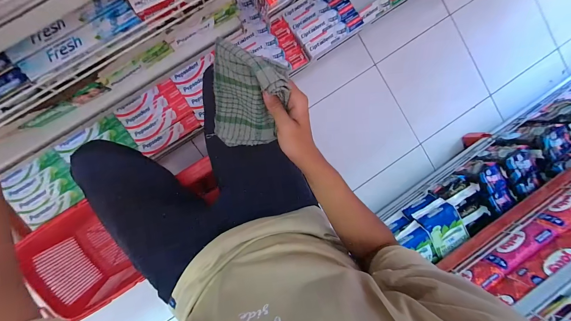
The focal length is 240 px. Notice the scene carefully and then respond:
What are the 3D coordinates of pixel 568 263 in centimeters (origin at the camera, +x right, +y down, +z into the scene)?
(61.3, 22.3, 53.0)

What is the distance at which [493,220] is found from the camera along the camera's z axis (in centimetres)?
80.9

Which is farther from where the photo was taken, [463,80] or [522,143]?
[463,80]

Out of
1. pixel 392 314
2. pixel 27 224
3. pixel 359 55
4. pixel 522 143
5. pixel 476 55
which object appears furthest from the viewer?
pixel 476 55

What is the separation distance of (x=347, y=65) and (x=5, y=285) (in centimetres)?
120.2

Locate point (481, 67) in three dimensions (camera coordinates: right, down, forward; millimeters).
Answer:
(992, -473, 1236)

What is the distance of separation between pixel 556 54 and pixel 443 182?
832 millimetres

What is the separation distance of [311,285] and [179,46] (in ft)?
1.750

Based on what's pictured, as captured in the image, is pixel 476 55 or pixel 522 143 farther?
pixel 476 55

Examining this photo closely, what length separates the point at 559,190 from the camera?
2.264 ft

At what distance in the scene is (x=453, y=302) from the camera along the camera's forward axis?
0.707 feet

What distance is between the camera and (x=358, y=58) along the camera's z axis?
108.5 centimetres

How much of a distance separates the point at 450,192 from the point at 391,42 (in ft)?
2.669

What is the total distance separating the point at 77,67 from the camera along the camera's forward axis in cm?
37.5

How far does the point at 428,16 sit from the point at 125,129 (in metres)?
1.303

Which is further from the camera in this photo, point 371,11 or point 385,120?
point 385,120

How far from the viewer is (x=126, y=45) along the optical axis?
39.7 cm

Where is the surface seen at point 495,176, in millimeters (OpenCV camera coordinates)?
(685, 54, 796)

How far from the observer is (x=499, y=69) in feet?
3.781

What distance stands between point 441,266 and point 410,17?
1.069 m

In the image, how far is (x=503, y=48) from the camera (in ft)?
3.739

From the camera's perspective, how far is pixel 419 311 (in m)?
0.223

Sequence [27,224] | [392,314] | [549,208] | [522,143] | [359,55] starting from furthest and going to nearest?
[359,55] > [522,143] > [27,224] > [549,208] > [392,314]
